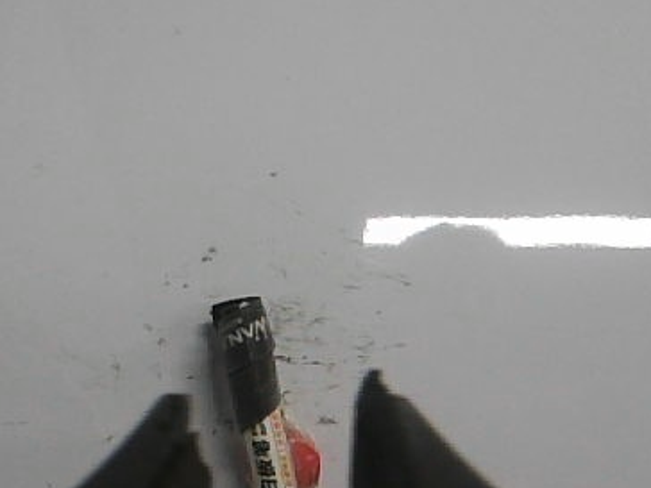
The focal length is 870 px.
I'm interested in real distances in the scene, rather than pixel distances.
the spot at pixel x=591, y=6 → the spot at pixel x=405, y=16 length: 7.4cm
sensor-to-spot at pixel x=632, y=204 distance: 35.5cm
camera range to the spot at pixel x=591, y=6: 35.6cm
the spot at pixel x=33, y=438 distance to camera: 34.6cm
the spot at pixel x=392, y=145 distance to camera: 35.4cm
